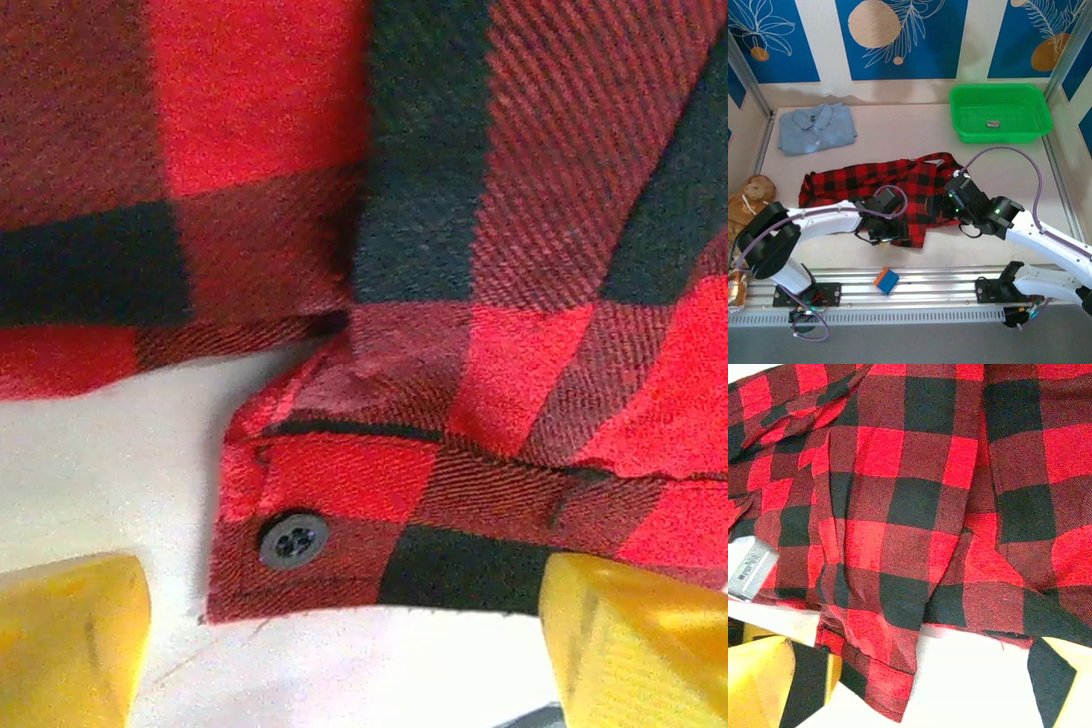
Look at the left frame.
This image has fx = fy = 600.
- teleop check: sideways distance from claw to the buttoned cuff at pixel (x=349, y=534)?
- Right 1 mm.
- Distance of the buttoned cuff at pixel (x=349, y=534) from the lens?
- Approximately 103 mm.
